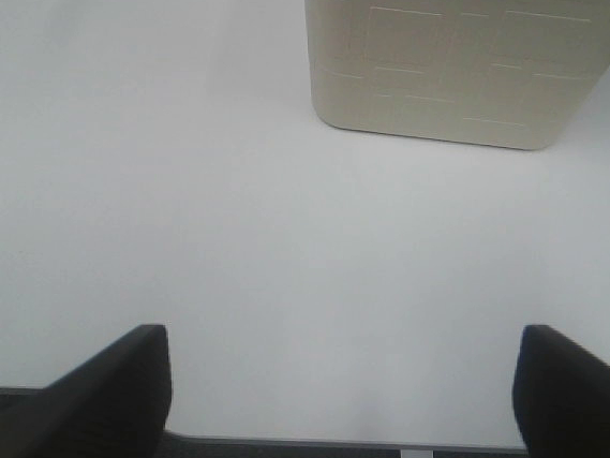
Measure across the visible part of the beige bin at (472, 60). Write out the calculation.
True size: about 21.5 cm
Edge pixels: (310, 67), (608, 67)
Size in pixels = 608 - 310 = 298 px
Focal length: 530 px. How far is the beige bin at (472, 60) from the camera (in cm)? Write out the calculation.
Distance = focal length * true size / size in pixels = 530 * 21.5 / 298 = 38.2 cm
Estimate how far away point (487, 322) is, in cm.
37.0
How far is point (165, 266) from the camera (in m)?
0.389
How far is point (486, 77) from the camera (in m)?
0.393
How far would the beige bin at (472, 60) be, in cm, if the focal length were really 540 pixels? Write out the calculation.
Distance = focal length * true size / size in pixels = 540 * 21.5 / 298 = 39.0 cm
